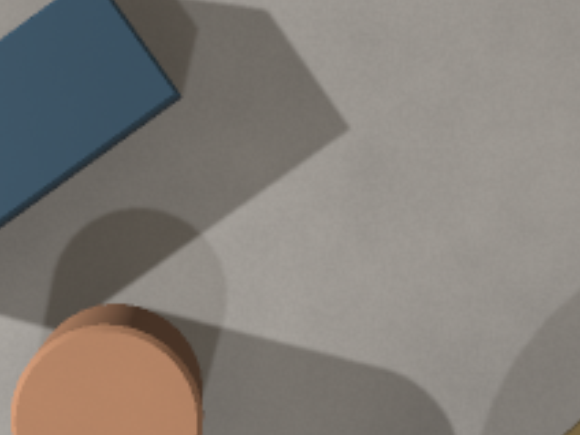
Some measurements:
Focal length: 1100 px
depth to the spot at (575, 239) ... 21.9 centimeters.
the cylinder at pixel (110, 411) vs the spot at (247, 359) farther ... The spot at (247, 359).
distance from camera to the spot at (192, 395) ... 18.8 centimeters.
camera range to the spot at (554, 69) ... 21.7 centimeters.
